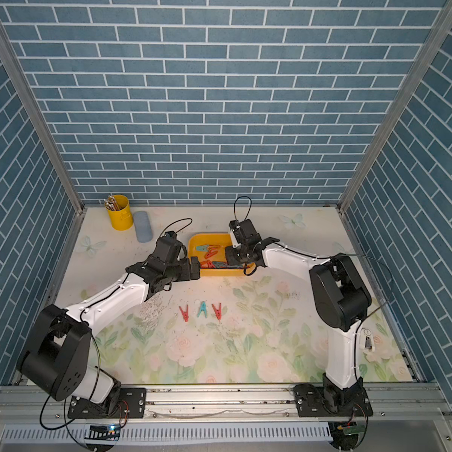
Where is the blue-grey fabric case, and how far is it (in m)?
(143, 228), 1.120 m
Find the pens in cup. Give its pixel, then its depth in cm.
(110, 203), 100.0 cm
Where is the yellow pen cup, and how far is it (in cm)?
(121, 219), 107.7 cm
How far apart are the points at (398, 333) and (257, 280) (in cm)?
48.9
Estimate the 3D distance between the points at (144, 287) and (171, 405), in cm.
40.0
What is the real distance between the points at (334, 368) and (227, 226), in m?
0.66
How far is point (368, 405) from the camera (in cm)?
74.8
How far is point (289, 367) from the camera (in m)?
0.82
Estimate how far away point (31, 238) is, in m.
0.92
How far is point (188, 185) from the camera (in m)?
1.19
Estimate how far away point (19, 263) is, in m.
0.86
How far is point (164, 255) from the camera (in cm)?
67.6
